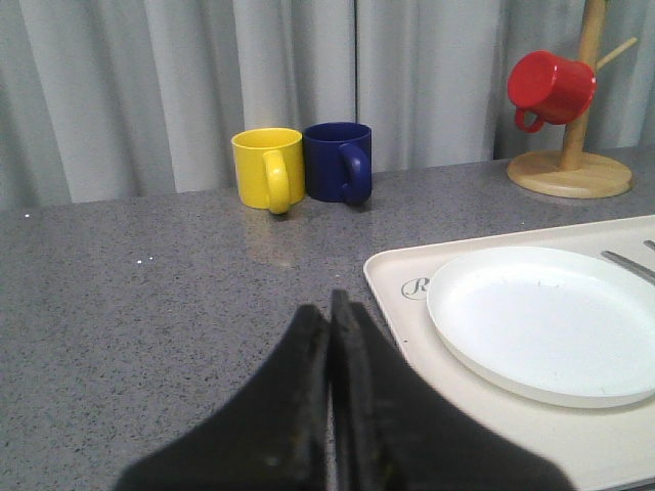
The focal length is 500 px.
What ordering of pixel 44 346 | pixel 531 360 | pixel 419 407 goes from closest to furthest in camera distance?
pixel 419 407 < pixel 531 360 < pixel 44 346

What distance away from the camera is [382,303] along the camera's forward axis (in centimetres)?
42.1

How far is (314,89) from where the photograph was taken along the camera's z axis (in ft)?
2.223

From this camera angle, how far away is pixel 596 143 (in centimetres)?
77.3

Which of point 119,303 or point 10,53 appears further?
point 10,53

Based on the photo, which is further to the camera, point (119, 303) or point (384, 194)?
point (384, 194)

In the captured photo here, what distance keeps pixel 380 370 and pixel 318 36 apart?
0.617 metres

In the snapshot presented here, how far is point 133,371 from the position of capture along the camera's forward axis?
37.7 centimetres

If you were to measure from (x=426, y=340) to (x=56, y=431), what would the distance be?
0.266 meters

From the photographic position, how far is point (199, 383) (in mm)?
363

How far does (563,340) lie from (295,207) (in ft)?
1.145

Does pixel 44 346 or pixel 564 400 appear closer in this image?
pixel 564 400

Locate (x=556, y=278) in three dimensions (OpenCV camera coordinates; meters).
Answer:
(0.203, 0.050, 0.450)

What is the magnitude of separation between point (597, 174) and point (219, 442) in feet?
2.262

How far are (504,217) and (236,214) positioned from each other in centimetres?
31.7

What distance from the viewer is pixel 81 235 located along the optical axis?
58.7cm

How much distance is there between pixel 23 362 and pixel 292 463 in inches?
16.40

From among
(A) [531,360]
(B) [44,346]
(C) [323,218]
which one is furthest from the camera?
(C) [323,218]

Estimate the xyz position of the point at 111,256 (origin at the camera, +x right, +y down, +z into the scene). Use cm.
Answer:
(-23.3, 3.6, 54.1)

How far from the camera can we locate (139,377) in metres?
0.371

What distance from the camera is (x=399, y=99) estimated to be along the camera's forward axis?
2.281ft

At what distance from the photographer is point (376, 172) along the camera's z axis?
0.726 metres

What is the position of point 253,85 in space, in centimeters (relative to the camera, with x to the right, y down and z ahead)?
(-9.7, -17.7, 64.9)
